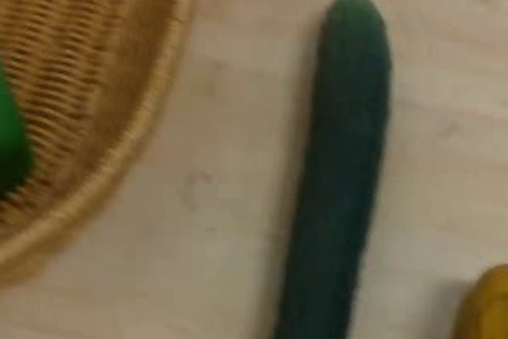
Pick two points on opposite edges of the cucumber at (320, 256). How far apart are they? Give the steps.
Actual span ≈ 3.3 cm
Endpoints: (288, 250), (360, 264)
Span in the image = √((360 − 288)² + (264 − 250)²) = 73 px
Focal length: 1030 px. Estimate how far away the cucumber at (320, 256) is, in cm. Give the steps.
Depth = focal length × actual span ÷ span in the image = 1030 × 3.3 ÷ 73 = 46.6 cm
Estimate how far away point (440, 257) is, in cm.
49.3
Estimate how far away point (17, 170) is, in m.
0.482
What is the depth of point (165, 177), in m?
0.512
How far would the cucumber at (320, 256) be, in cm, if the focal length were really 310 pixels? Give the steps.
Depth = focal length × actual span ÷ span in the image = 310 × 3.3 ÷ 73 = 14.0 cm
